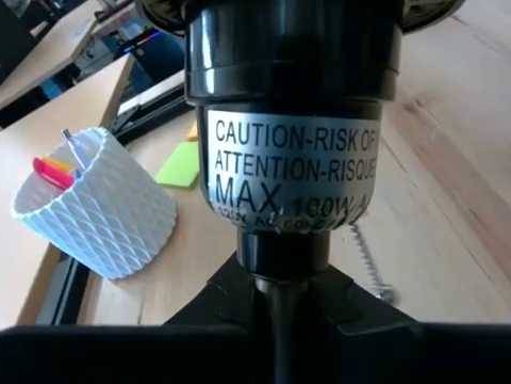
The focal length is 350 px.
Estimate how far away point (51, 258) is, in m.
0.54
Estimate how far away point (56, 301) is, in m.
0.38
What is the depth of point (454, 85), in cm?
33.4
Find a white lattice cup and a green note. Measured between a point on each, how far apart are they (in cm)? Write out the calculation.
White lattice cup: pixel (105, 220), depth: about 31.9 cm
Green note: pixel (177, 175), depth: about 45.0 cm
Offset across the image: about 6.4 cm
Depth offset = 45.0 - 31.9 = 13.1 cm
Distance = sqrt(offset across the image^2 + depth offset^2) = sqrt(6.4^2 + 13.1^2) = 14.6 cm
